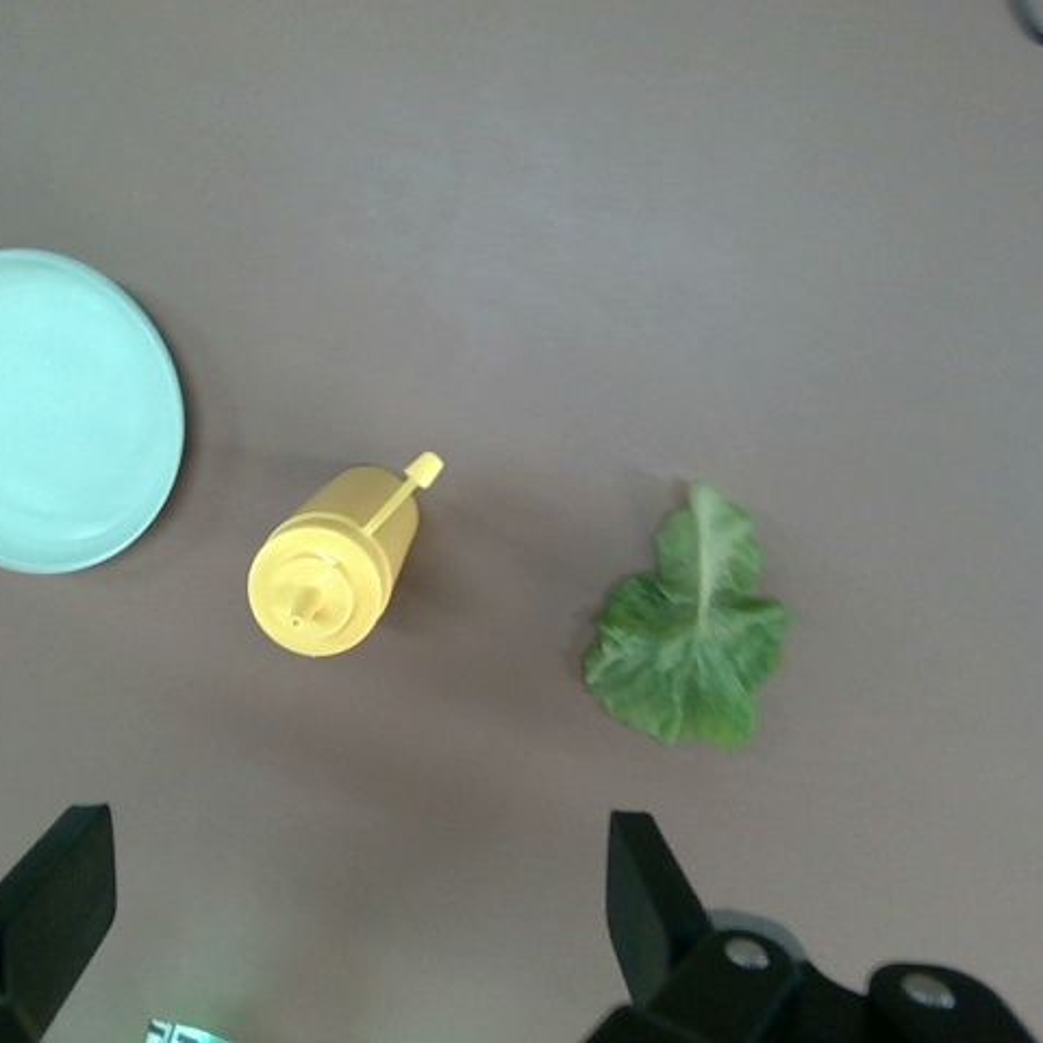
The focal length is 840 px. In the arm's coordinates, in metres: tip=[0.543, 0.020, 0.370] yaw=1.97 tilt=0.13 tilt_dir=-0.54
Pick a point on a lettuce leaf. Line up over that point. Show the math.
Lettuce leaf: pixel (685, 631)
Going straight down, the gripper lands at: (465, 506)
Gap right in the picture ≈ 0.133 m
Gap up in the picture ≈ -0.070 m
Picture right, in the arm's axes = (cos(yaw), sin(yaw)) = (cos(1.97), sin(1.97)) = (-0.389, 0.921)
Picture up, in the arm's axes = (-sin(yaw), cos(yaw)) = (-0.921, -0.389)
Move = gap right * picture right + gap up * picture up = 0.133 * (-0.389, 0.921) + (-0.070) * (-0.921, -0.389) = (0.013, 0.150) m
Goal = tip + move = (0.543, 0.020) + (0.013, 0.150) = (0.556, 0.170) m
Length of the move = sqrt(0.013^2 + 0.150^2) = 0.151 m
Already lined up (within 0.02 m)? 0.151 >= 0.02, so no
